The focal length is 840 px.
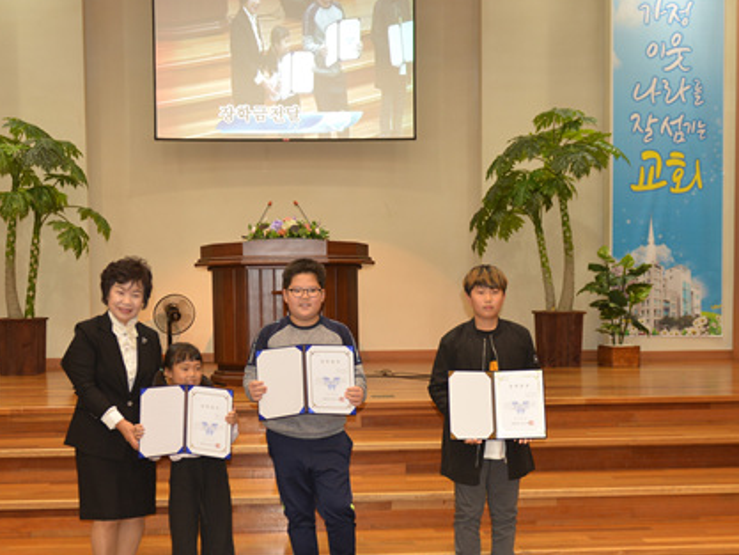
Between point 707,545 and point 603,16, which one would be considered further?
point 603,16

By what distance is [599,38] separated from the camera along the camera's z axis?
825 cm

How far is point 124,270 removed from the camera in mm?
3161

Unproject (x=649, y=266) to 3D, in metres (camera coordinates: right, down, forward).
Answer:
(2.37, -0.09, 7.38)

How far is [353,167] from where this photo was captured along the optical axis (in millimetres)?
8247

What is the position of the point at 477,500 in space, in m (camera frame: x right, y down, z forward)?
(0.44, 0.93, 3.53)

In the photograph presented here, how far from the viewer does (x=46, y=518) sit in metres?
3.98

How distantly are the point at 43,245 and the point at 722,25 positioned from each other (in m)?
6.58

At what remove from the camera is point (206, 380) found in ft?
10.9

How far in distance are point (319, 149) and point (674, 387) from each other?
158 inches

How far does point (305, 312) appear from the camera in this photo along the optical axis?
3322 mm

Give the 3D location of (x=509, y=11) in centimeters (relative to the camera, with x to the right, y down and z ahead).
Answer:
(132, -252, 811)

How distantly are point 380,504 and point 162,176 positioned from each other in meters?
4.82

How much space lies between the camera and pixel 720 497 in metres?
4.38

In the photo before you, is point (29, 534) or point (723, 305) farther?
point (723, 305)

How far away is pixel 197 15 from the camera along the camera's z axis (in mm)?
7666

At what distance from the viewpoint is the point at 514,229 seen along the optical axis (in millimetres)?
7267

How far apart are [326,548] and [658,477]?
1857 mm

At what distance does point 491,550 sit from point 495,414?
672 mm

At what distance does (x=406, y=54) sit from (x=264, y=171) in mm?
1736

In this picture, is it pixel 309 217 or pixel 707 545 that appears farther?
pixel 309 217
